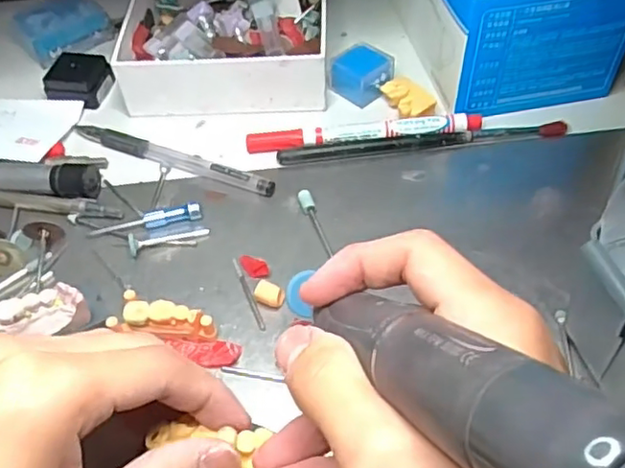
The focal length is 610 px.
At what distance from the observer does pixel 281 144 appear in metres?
0.354

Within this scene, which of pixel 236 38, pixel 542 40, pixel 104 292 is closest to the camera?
pixel 104 292

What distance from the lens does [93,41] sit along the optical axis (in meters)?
0.430

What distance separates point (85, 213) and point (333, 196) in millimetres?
132

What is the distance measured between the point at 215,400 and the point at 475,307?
0.094m

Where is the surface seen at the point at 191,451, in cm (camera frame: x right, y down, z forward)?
(-3.9, 7.0, 19.8)

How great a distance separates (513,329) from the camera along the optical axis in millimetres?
161

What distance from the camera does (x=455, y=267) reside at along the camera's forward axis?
0.594ft

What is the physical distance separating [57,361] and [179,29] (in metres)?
0.276

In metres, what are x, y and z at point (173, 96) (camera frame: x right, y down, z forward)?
(-0.084, -0.083, 0.372)

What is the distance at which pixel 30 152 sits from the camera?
354 mm

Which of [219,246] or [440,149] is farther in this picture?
[440,149]

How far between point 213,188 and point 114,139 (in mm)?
71

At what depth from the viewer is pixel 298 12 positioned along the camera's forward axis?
1.336 ft

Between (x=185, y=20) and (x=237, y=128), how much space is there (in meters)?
0.080

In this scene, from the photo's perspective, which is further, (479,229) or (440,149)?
(440,149)

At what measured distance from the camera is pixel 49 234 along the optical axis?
0.313 m

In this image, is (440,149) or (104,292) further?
(440,149)

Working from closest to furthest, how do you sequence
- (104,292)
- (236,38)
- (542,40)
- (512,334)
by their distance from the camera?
(512,334), (104,292), (542,40), (236,38)

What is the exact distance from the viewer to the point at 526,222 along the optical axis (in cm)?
31.5

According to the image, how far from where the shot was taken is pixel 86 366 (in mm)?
172

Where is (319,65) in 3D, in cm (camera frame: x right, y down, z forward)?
(0.4, -9.8, 35.8)

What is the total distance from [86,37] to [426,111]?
242 mm
